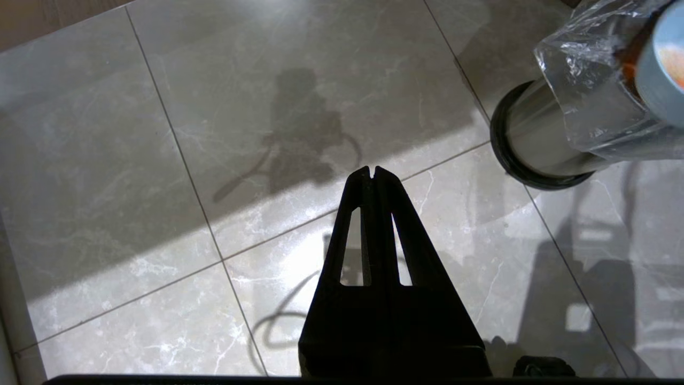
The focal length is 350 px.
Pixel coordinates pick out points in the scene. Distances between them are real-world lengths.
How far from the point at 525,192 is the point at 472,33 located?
0.362 meters

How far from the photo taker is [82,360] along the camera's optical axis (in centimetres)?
63.4

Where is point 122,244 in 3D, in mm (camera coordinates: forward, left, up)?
(666, 422, -85)

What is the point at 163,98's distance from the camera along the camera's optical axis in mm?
717

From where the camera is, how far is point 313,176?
0.693 metres

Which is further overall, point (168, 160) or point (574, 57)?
point (168, 160)

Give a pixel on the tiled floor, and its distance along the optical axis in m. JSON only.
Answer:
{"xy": [134, 133], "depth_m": 0.702}

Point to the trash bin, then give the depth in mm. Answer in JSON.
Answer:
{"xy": [540, 145], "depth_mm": 603}

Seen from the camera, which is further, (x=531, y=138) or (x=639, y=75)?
(x=531, y=138)

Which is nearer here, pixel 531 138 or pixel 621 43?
pixel 621 43

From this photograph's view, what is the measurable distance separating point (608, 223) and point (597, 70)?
40.9cm

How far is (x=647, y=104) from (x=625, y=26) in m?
0.095

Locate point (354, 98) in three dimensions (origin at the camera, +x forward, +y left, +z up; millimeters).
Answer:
(724, -25, 209)

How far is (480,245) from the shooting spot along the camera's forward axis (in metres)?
0.678

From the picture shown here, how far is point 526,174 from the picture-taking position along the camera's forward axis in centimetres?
68.9

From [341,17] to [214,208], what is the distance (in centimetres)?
48.9

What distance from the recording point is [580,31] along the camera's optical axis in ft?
1.341

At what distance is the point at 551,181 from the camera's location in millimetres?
683

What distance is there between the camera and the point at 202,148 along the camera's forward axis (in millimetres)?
698
